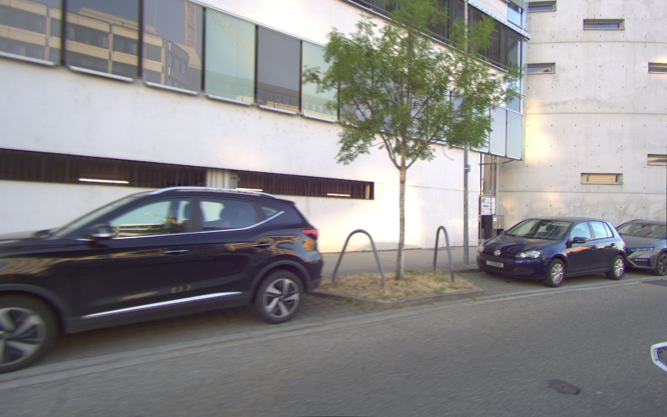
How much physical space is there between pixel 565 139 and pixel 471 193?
7.42 metres

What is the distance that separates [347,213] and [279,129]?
11.2ft

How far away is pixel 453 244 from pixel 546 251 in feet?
21.9

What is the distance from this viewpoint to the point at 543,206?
18149mm

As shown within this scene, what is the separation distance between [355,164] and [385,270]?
518 centimetres

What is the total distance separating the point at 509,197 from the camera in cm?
1840

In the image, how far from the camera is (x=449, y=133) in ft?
22.5

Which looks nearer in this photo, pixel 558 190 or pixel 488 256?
pixel 488 256

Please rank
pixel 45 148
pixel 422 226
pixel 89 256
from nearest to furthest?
pixel 89 256 → pixel 45 148 → pixel 422 226

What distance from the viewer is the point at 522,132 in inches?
719

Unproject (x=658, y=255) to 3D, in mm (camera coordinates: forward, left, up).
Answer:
(9522, -8984, -1201)

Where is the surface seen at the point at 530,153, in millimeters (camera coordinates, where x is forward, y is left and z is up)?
(18264, -10370, 2969)

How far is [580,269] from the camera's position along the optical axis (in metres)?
7.80

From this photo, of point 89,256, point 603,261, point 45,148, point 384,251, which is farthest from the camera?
point 384,251

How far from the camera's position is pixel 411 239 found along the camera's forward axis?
13028 millimetres

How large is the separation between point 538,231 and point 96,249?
32.3 feet

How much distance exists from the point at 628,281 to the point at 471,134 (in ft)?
19.5

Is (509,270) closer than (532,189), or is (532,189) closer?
(509,270)

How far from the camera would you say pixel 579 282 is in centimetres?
751

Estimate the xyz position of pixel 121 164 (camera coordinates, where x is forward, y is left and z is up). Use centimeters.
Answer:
(905, 567, 118)

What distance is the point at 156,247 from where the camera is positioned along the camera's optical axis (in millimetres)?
3500

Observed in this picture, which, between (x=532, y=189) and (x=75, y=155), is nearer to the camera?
(x=75, y=155)

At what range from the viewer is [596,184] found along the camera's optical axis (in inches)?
707
